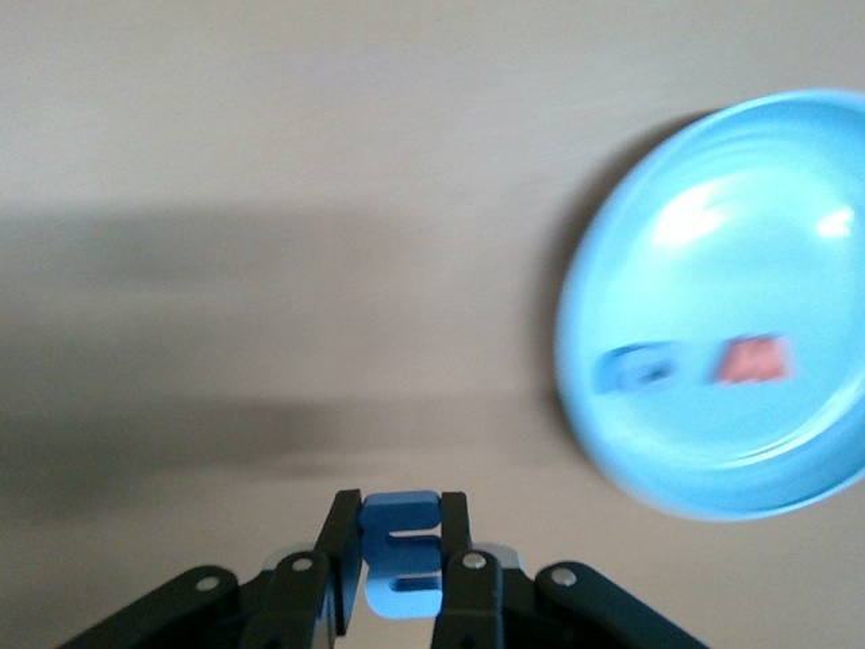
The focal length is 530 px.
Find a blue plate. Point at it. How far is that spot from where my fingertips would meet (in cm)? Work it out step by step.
Where the fingertips would meet: pixel (400, 517), depth ≈ 16.4 cm
Blue plate: pixel (710, 330), depth ≈ 25.5 cm
Forward = object depth - fingertip depth = 25.5 - 16.4 = 9.1 cm
Right of the fingertips ≈ 14.6 cm
Down from the fingertips ≈ -5.8 cm
Straight-line distance = sqrt(forward^2 + right^2 + down^2) = sqrt(9.1^2 + 14.6^2 + (-5.8)^2) = 18.2 cm
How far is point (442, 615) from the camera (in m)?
0.091
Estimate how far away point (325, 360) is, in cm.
24.6
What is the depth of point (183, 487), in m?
0.254
